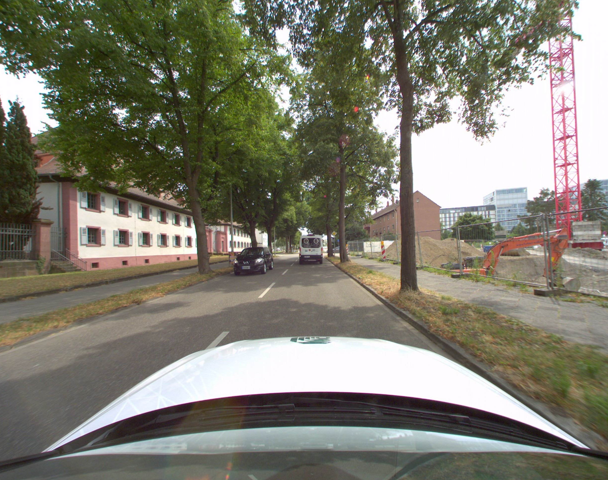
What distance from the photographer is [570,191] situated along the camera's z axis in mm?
39129

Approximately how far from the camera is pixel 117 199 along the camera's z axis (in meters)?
23.3

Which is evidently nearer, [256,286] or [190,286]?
[256,286]

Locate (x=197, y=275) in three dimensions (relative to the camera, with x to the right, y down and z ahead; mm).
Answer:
(-5493, 1821, 12545)

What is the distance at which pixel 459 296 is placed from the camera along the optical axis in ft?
19.7

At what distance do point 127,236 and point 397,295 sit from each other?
2709 centimetres

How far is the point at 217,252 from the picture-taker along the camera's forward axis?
162 ft

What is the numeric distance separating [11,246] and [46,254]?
1671 mm

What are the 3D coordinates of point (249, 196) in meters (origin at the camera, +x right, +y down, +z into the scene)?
(-5.14, -4.09, 23.29)

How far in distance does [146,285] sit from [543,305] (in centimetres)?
1257

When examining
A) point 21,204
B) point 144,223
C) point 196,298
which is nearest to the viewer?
point 196,298

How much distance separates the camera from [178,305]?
6.70 metres

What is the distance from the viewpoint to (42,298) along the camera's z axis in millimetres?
7812

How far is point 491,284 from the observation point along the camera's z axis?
753cm

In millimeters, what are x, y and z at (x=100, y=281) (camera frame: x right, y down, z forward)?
(-9063, 1812, 10885)

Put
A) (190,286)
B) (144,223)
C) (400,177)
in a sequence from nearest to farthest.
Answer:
(400,177) < (190,286) < (144,223)

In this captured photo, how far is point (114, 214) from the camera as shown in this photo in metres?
22.9

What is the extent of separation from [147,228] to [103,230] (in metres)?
5.83

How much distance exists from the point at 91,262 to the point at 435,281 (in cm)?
2506

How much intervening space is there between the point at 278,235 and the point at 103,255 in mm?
39785

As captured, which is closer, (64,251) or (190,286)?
(190,286)

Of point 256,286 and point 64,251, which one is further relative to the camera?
point 64,251

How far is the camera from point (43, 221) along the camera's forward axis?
16.5m
